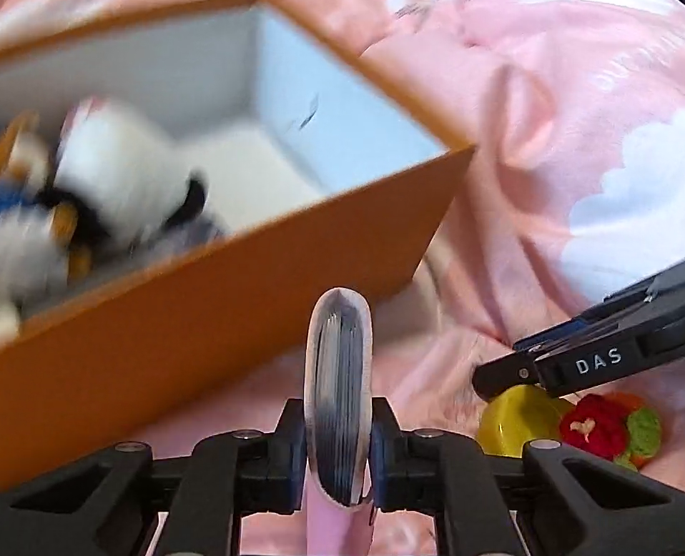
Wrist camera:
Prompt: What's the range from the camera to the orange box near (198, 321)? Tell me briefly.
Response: About 207 mm from the camera.

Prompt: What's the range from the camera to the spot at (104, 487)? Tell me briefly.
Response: About 76 mm from the camera.

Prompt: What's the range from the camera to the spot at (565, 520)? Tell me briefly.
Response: About 70 mm from the camera.

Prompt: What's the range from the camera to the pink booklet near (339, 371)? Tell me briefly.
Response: About 126 mm from the camera.

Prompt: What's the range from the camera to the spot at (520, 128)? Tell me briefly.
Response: About 344 mm from the camera.

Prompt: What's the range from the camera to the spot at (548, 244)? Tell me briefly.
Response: About 322 mm from the camera.

